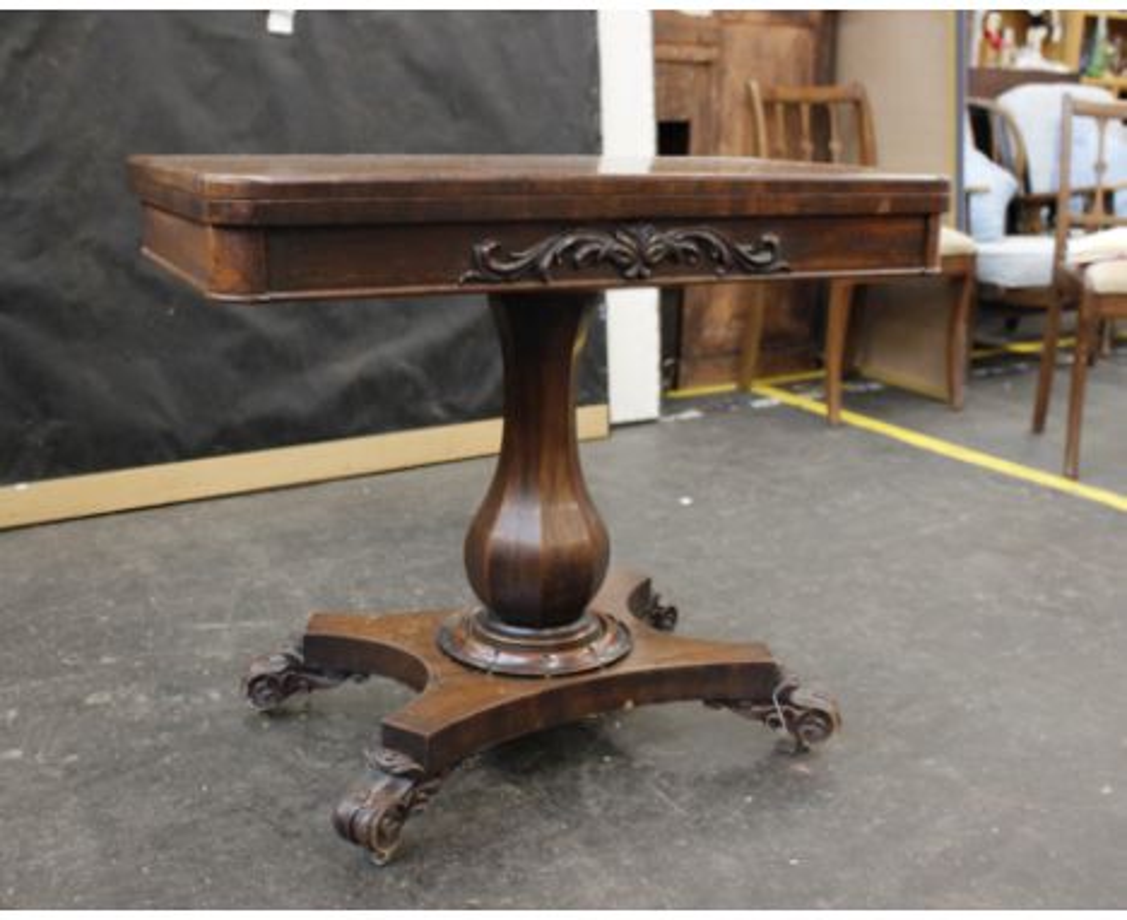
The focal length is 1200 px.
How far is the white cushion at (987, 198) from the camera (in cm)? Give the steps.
Opposite edges: (972, 143), (980, 243)
Actual span ≈ 34.0 cm
Span in the image = √((980 - 972)² + (243 - 143)²) = 100 px
Depth = focal length × actual span / span in the image = 1200 × 34.0 / 100 = 408.0 cm
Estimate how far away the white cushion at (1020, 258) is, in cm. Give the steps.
Opposite edges: (976, 262), (1053, 262)
Actual span ≈ 25.2 cm
Span in the image = 1053 - 976 = 77 px
Depth = focal length × actual span / span in the image = 1200 × 25.2 / 77 = 392.7 cm
